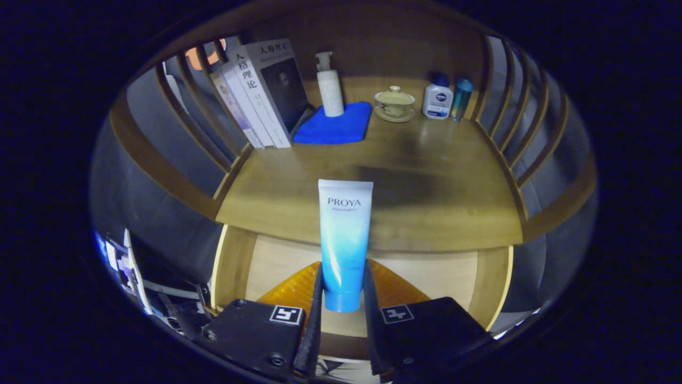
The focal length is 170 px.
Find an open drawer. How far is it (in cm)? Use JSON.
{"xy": [427, 274], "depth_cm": 26.0}
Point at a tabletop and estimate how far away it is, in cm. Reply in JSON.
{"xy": [299, 198], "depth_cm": 24.4}
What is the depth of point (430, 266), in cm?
26.7
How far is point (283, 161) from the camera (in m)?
0.294
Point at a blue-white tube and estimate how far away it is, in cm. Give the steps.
Pixel: (345, 240)
Opposite edges: (320, 245), (367, 247)
Apparent size = √((367 - 320)² + (247 - 245)²) = 47 px
Physical size ≈ 3.3 cm
Distance = focal length · physical size / apparent size = 170 · 3.3 / 47 = 11.9 cm
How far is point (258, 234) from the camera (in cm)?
34.6
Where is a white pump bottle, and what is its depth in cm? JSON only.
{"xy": [330, 88], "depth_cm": 27.5}
